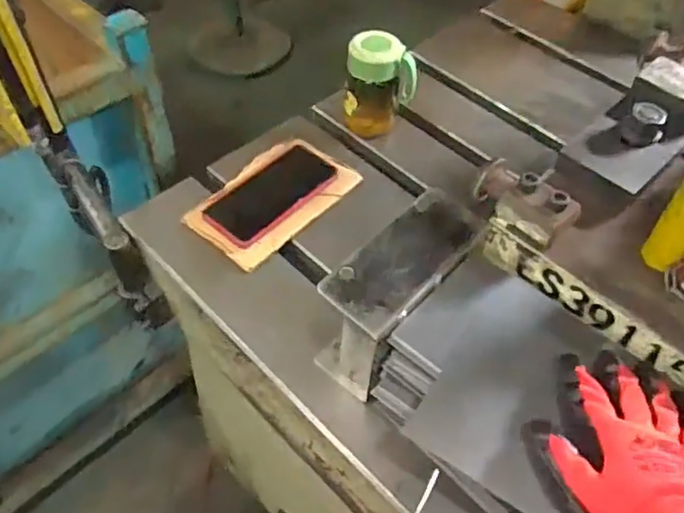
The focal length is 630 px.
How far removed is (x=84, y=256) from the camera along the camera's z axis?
1.162 m

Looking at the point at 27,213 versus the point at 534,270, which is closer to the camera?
the point at 534,270

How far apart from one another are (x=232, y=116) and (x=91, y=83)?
1448 millimetres

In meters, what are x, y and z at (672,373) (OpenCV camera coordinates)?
(0.276, 0.097, 0.524)

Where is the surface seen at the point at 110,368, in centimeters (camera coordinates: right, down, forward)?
(-54.1, 26.2, 147.0)

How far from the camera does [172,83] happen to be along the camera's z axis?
1936mm

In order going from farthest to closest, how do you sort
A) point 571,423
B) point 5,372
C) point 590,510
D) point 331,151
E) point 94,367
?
1. point 94,367
2. point 5,372
3. point 331,151
4. point 571,423
5. point 590,510

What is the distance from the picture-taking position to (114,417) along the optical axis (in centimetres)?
151.2

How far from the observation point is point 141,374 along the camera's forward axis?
153.8cm

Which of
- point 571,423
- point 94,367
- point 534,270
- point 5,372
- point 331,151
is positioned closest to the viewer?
point 571,423

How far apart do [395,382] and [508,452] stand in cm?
12.7

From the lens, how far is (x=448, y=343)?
519 mm

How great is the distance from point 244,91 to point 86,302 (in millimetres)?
1320

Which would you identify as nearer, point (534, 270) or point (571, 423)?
point (571, 423)

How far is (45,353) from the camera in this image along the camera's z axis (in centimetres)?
120.8

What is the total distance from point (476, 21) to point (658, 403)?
0.787 metres

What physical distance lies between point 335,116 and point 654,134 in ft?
1.290

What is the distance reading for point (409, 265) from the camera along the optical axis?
1.788 feet

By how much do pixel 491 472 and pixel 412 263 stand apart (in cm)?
18.2

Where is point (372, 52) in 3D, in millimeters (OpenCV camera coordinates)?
(37, -251, 771)

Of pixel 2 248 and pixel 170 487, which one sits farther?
pixel 170 487

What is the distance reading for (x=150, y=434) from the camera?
5.069 feet

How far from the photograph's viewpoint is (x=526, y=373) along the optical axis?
19.33 inches
